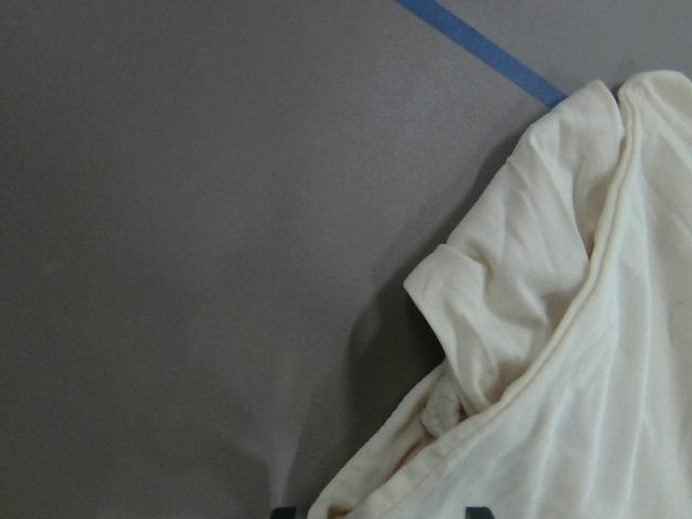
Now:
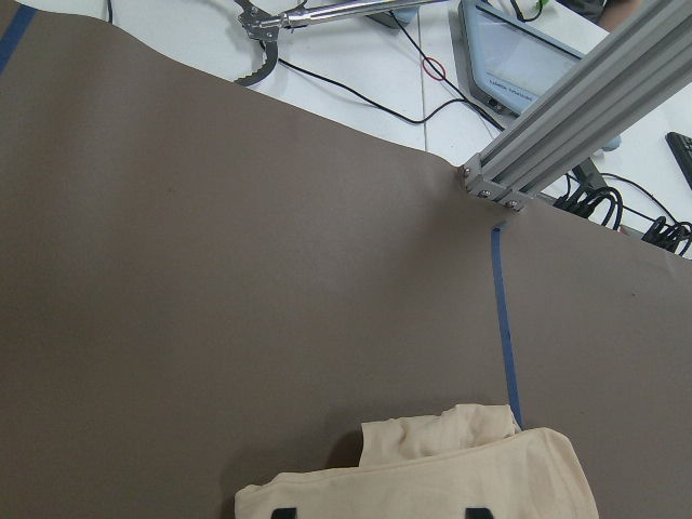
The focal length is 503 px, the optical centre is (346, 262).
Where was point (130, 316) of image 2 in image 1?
out of view
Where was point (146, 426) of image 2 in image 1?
out of view
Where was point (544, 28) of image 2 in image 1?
out of view
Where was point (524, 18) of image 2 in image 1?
out of view
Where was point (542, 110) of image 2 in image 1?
out of view
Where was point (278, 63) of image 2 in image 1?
out of view
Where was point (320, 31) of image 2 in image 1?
out of view
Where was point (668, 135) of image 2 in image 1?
out of view
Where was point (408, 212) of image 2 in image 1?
out of view
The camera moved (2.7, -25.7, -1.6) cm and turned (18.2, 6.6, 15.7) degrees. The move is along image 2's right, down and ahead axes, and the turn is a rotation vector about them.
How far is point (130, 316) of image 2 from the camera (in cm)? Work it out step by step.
Match in image 1: out of view, so can't triangulate
Estimated depth ≈ 28.5 cm
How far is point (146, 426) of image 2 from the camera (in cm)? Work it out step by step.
Match in image 1: out of view, so can't triangulate
Estimated depth ≈ 26.5 cm
